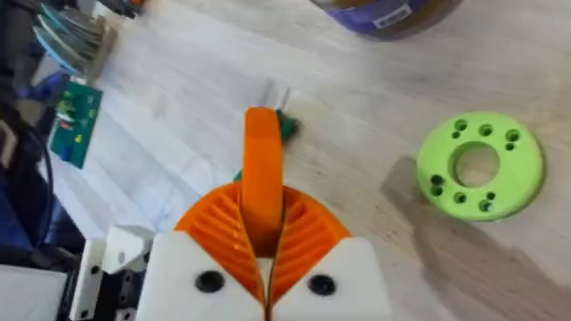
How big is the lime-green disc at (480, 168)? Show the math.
Physical size ≈ 8.7 cm
Edge pixels: (480, 112), (480, 220)
Size in pixels = 220 - 112 = 108 px
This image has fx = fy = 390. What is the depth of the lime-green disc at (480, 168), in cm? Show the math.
Distance from the camera = focal length * physical size / size in pixels = 390 * 8.7 / 108 = 31.4 cm
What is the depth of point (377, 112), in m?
0.39
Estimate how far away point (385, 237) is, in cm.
36.4
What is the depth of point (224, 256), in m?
0.16
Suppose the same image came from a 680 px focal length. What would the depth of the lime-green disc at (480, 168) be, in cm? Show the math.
Distance from the camera = focal length * physical size / size in pixels = 680 * 8.7 / 108 = 54.8 cm
